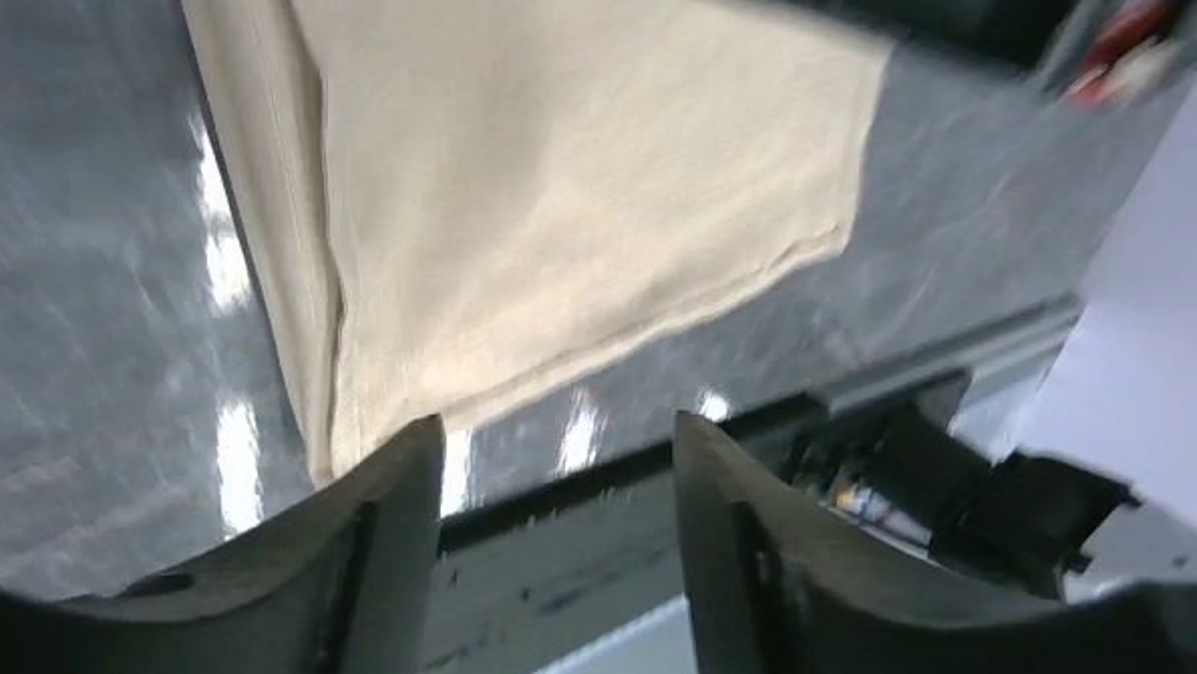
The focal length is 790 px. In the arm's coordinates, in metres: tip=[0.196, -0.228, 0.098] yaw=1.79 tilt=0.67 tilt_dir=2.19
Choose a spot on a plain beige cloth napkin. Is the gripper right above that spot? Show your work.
Plain beige cloth napkin: at (520, 153)
Where the gripper would land: (361, 250)
Error right in the picture ≈ 0.053 m
Error up in the picture ≈ 0.012 m
Picture right, in the arm's axes = (cos(yaw), sin(yaw)) = (cos(1.79), sin(1.79)) = (-0.217, 0.976)
Picture up, in the arm's axes = (-sin(yaw), cos(yaw)) = (-0.976, -0.217)
Move = error right · picture right + error up · picture up = 0.053 · (-0.217, 0.976) + 0.012 · (-0.976, -0.217) = (-0.023, 0.049) m
New position = tip + move = (0.196, -0.228) + (-0.023, 0.049) = (0.173, -0.179) m
Length of the move = √((-0.023)² + 0.049²) = 0.054 m
Lined up (within 0.02 m)? 0.054 ≥ 0.02, so no
